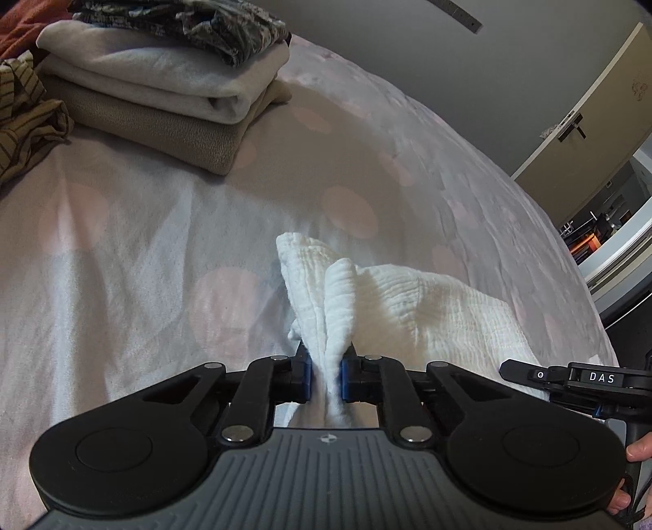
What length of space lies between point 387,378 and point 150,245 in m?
0.18

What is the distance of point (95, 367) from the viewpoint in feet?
0.41

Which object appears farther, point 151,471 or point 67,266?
point 67,266

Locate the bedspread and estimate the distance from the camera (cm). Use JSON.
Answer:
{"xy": [143, 253], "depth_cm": 18.4}

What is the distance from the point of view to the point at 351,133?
1.500 feet

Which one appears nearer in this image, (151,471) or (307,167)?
(151,471)

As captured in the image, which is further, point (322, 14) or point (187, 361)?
point (322, 14)

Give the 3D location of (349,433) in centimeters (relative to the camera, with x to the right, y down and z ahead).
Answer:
(0.5, 3.5, 6.0)

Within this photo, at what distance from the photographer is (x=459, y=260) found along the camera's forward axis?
0.39 meters

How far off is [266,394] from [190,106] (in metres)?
0.24

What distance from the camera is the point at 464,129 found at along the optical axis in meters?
1.61

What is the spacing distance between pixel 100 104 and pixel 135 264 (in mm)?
173

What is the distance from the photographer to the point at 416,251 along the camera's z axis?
13.64 inches

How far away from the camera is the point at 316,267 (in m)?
0.18

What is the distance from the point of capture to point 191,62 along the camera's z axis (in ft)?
0.63

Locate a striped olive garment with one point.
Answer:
(29, 118)

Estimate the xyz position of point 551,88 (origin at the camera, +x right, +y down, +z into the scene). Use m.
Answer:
(1.419, -1.170, 1.263)

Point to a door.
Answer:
(591, 114)

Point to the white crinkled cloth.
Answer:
[408, 302]

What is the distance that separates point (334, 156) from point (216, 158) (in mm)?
182

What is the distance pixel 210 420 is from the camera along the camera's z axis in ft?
0.23
